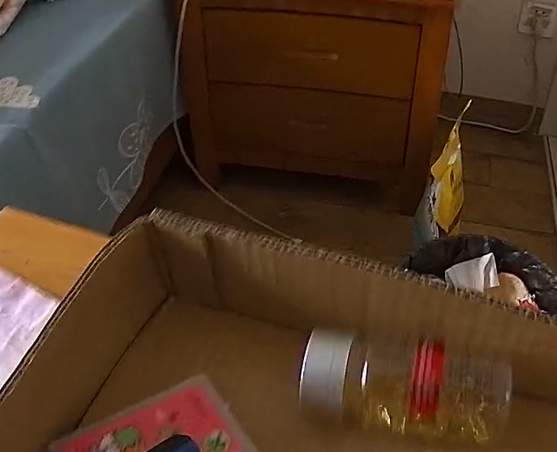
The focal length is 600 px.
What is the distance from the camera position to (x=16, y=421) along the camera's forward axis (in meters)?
0.246

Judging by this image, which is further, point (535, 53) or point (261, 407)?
point (535, 53)

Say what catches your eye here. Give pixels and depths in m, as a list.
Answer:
- jar [411,390]: 0.253 m

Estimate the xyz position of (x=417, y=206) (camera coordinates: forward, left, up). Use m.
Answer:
(1.190, -0.275, 0.040)

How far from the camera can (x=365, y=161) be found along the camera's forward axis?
1163 millimetres

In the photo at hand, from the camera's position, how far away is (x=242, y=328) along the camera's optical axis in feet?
1.085

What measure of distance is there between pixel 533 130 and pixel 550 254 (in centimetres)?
41.9

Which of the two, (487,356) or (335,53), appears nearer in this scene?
(487,356)

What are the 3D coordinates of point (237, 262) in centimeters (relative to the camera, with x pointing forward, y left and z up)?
(30.6, 2.1, -1.8)

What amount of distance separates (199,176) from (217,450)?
39.99 inches

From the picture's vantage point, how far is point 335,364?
10.56 inches

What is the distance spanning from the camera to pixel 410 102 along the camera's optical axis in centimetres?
104.3

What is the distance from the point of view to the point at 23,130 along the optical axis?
28.65 inches

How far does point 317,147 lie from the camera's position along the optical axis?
45.94 inches

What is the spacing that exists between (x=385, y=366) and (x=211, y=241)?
0.354ft

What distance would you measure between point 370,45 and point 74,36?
481 millimetres

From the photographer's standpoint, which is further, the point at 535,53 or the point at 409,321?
the point at 535,53

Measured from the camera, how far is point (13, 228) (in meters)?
0.430
